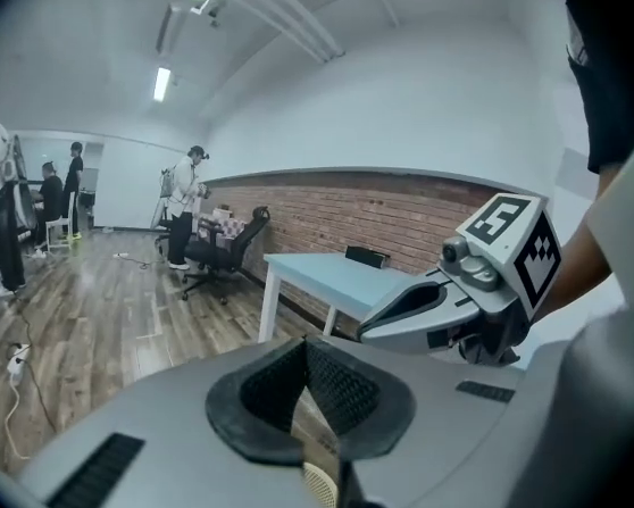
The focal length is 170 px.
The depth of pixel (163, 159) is 9.7 ft.
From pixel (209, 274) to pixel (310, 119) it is 6.4 ft.
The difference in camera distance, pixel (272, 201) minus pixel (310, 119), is 1.8 ft.
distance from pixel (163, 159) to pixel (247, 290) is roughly 13.7 ft
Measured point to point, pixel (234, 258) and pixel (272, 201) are 2.7 ft apart.
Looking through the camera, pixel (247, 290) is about 6.4 ft away.
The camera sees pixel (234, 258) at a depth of 5.5 ft.
